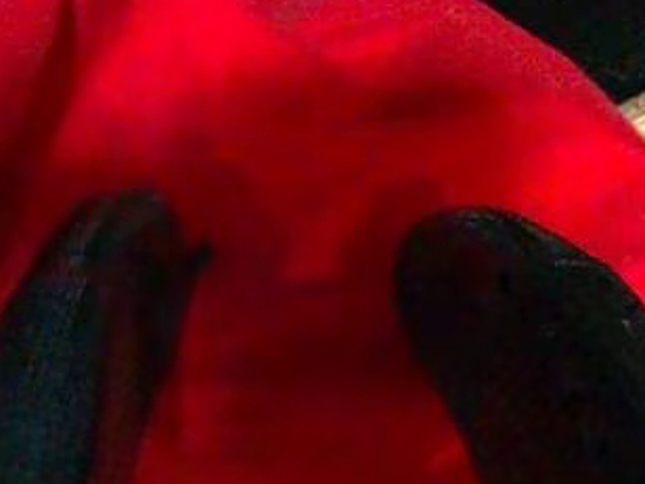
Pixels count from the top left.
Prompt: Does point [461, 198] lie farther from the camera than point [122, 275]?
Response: Yes.

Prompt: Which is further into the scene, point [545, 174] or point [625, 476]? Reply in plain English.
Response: point [545, 174]

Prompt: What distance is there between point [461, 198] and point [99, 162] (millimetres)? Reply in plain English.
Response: Straight line: 48 mm.

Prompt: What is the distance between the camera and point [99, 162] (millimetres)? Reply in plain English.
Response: Roughly 105 mm from the viewpoint.

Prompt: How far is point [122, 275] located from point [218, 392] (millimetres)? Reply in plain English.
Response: About 35 mm.

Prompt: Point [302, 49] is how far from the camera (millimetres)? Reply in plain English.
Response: Point [302, 49] sits about 114 mm away.

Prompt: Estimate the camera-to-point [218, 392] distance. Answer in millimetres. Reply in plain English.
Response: That's 108 mm.

